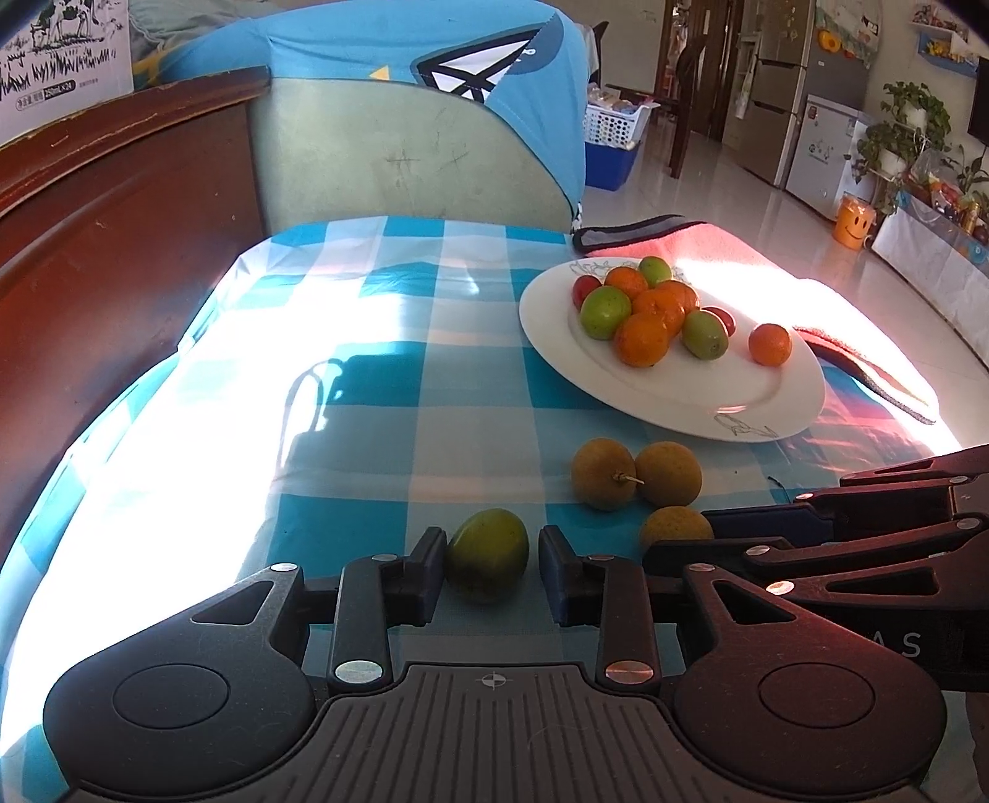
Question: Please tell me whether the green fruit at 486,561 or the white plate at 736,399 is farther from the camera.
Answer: The white plate.

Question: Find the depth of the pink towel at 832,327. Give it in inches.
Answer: 11.5 inches.

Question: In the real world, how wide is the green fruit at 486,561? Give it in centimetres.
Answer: 2.6 centimetres.

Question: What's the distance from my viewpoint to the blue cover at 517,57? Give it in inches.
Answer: 11.9 inches.

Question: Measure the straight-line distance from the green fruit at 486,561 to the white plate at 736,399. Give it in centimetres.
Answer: 18.1 centimetres.

